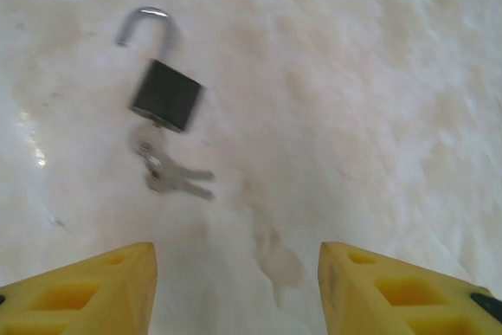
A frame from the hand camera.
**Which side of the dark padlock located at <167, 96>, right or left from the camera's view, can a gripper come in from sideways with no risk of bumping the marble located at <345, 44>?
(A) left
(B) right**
(A) left

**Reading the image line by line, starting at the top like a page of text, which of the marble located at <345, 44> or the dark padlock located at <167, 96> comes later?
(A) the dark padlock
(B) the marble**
(A) the dark padlock

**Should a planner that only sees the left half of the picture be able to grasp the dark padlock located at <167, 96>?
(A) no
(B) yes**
(B) yes

